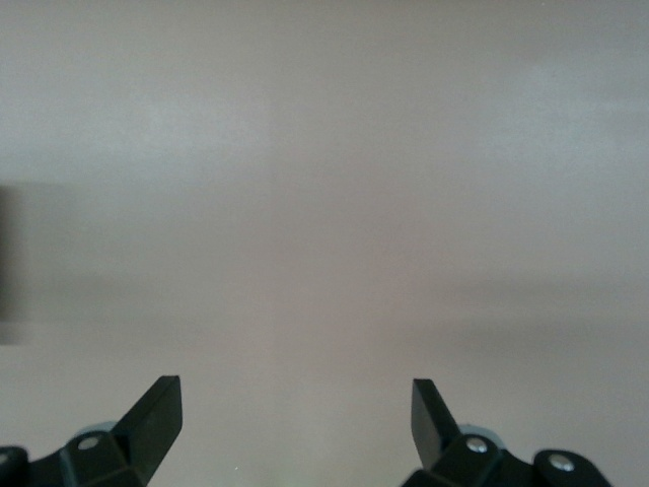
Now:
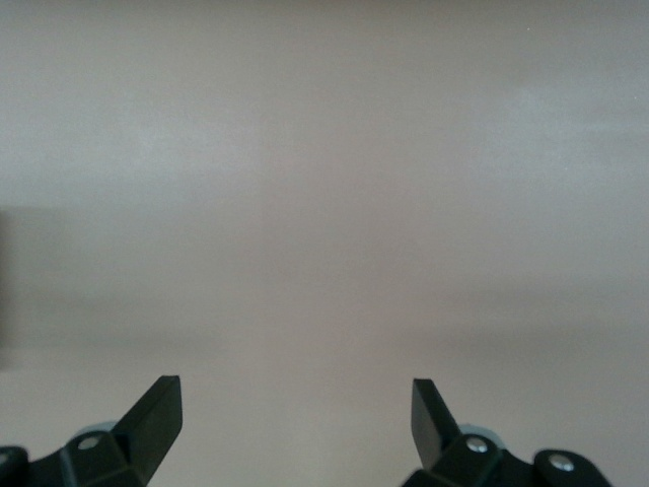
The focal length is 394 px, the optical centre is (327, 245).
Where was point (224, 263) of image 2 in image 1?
[233, 239]
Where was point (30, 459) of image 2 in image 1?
on the gripper
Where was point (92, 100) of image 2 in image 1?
[101, 74]
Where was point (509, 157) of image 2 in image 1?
[519, 135]
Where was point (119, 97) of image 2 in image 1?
[128, 71]
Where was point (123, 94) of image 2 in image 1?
[132, 68]
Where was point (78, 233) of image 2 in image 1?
[87, 208]
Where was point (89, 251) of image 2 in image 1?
[98, 226]
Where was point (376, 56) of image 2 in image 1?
[388, 31]
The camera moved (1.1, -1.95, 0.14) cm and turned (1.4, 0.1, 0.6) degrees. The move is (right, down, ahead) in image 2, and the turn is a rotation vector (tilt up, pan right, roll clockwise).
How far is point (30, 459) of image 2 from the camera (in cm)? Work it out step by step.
In image 1: it moves with the camera, so can't triangulate
Depth by eye ≈ 62.5 cm
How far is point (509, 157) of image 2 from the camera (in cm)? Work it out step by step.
In image 1: (519, 135)
Lens distortion: small
With the camera's turn undone = (519, 135) rotated by (-1.4, -0.1, -0.6) degrees = (516, 143)
Parallax in y = 143 - 157 = -14 px
Pixels from centre = 143 - 245 = -102 px
Depth = (focal length × move down - pixels from centre × move ahead) / parallax = (394 × (-1.95) - (-102) × 0.14) / (-14) = (-768.3 - (-14.28)) / (-14) = -754.02 / (-14) = 53.9 cm
